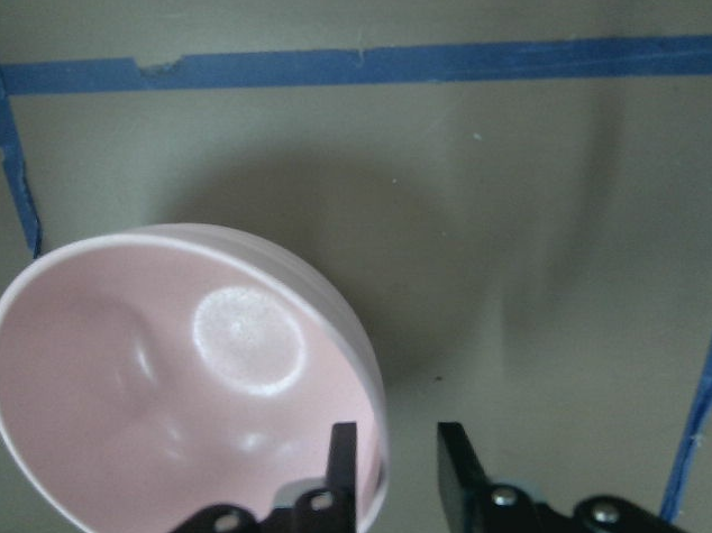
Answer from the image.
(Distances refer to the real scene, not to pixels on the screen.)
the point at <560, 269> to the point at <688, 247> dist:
3.7 centimeters
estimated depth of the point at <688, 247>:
15.7 centimeters
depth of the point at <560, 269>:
16.7 centimeters
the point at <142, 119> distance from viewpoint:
17.0 centimeters
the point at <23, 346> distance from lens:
15.7 centimeters
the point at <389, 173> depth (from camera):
16.4 centimeters
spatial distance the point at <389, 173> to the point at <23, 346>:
12.3 centimeters
